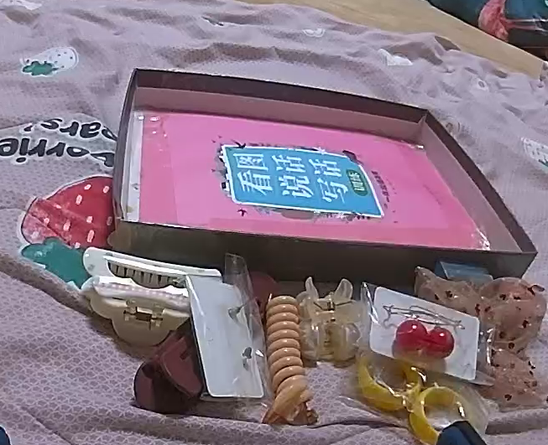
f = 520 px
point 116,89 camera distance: 462 mm
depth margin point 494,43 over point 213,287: 892 mm
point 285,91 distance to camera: 489 mm
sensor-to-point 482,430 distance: 250 mm
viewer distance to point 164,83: 458 mm
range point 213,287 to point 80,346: 76 mm
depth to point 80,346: 243 mm
